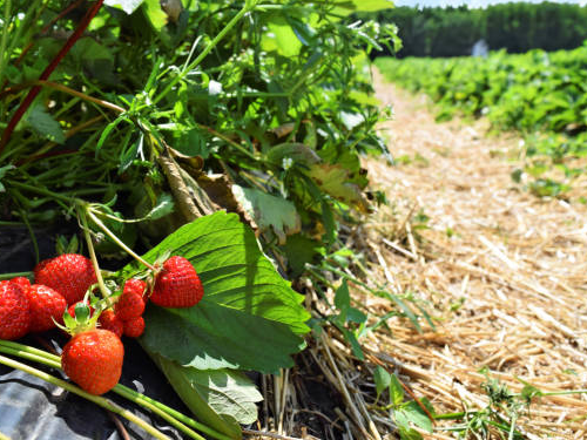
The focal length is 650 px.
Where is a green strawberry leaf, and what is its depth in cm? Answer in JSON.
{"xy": [227, 303], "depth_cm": 37.0}
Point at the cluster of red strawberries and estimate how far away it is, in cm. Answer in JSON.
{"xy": [88, 329], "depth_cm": 30.9}
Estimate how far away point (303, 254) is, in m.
0.494
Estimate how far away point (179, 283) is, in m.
0.343
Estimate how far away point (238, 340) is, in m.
0.364
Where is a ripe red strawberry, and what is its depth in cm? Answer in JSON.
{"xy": [94, 360], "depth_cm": 29.7}
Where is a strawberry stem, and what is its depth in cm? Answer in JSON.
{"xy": [93, 256], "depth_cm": 33.8}
